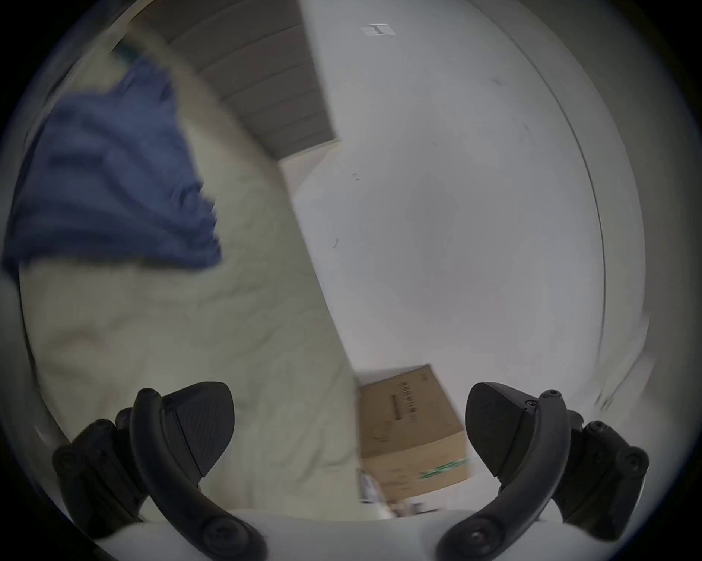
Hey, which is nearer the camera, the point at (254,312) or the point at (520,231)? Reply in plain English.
That's the point at (254,312).
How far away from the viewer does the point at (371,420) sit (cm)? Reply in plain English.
Somewhere near 95.8 cm.
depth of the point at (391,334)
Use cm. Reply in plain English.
123.2 cm, roughly.
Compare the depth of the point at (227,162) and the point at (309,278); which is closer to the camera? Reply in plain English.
The point at (227,162) sits closer.
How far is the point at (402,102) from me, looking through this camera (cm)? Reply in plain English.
About 103.8 cm from the camera.
